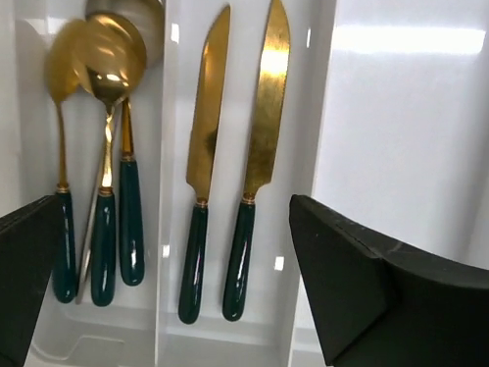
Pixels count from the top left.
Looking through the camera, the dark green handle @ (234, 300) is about 243 millimeters away.
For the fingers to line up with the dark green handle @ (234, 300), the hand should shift 35 millimeters to the right.
